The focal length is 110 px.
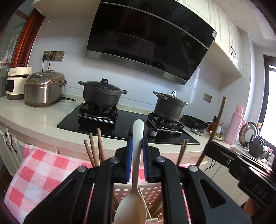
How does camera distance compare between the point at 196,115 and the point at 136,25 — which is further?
the point at 196,115

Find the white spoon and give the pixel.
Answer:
(136, 189)

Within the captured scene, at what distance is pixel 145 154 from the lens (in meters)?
0.086

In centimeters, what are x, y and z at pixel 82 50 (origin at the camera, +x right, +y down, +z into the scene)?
(-46.8, -53.0, 68.9)

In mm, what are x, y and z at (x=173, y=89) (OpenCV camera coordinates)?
(358, -240, 999)

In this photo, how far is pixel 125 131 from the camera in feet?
1.670

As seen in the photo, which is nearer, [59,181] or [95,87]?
[59,181]

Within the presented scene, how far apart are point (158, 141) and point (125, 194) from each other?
35.4 centimetres

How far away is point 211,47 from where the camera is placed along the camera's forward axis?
0.675 meters

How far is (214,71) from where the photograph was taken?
1.062 m

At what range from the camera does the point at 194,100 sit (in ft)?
3.617

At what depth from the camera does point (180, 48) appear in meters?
0.654

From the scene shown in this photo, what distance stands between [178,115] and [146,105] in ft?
1.214

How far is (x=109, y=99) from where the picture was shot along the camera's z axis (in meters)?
0.536

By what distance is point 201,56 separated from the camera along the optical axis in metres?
0.680

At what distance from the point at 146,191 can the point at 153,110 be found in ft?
2.815

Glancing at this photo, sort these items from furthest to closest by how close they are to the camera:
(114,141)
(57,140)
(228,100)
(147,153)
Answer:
1. (228,100)
2. (114,141)
3. (57,140)
4. (147,153)

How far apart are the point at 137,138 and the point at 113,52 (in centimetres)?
73.5
